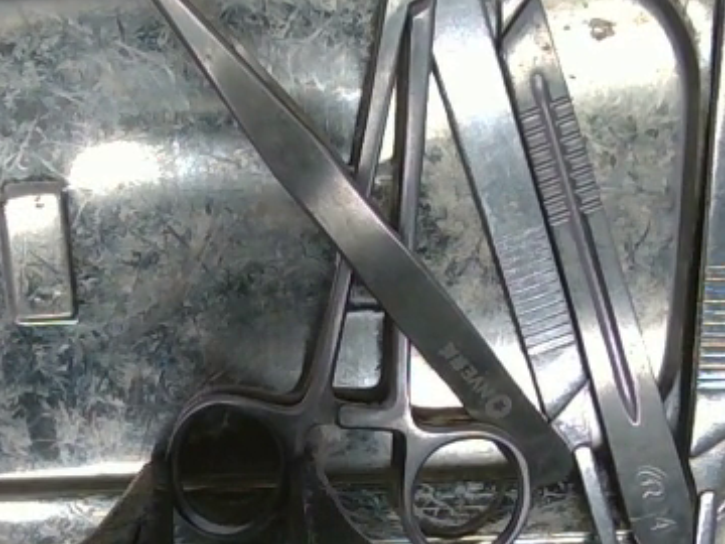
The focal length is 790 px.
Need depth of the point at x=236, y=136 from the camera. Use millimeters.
I'd say 138 millimeters.
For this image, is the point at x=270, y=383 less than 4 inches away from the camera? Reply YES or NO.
NO
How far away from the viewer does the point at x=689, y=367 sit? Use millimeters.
Roughly 148 millimeters.
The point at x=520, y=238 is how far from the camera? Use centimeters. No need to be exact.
Looks like 14 centimeters.
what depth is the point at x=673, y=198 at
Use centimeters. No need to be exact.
It's about 14 centimeters away.
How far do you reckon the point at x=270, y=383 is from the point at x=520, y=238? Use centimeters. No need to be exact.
5 centimeters or so.
